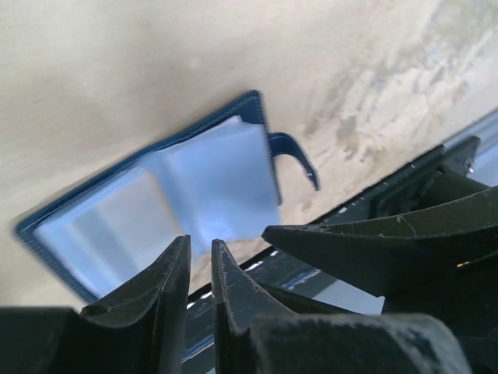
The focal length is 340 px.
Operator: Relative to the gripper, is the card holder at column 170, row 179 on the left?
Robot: yes
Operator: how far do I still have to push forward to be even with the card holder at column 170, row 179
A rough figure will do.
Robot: about 6cm
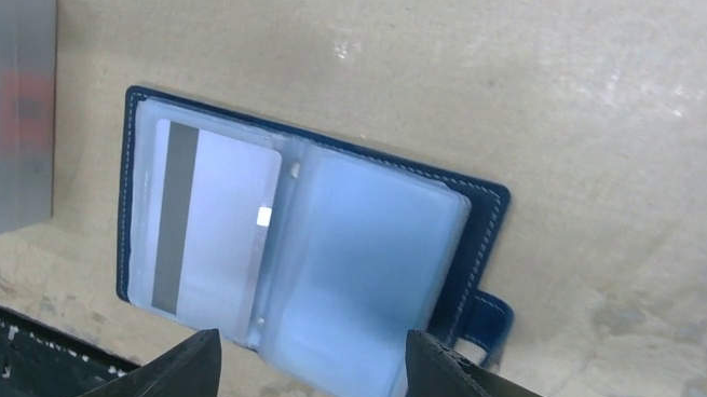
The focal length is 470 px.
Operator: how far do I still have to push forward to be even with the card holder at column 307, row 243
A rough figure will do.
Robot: about 5cm
